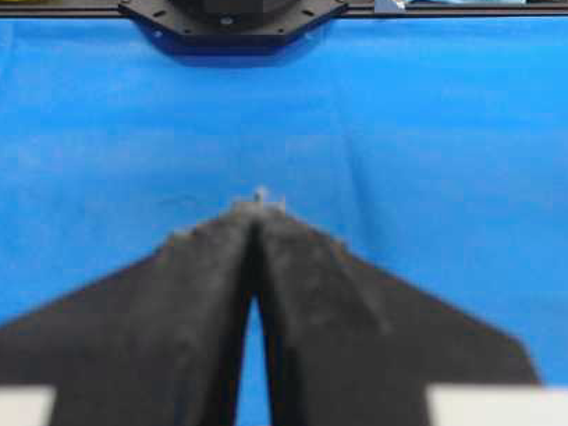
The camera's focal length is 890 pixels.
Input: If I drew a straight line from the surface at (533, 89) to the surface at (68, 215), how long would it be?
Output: Approximately 40.2 cm.
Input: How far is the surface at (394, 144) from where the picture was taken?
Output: Approximately 68.0 cm.
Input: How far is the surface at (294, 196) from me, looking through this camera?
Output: Approximately 62.3 cm.
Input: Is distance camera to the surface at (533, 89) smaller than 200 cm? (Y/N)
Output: Y.
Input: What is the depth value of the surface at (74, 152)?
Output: Approximately 65.8 cm.
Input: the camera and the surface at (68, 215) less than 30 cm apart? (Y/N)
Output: N.
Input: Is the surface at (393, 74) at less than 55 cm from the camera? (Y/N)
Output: N.
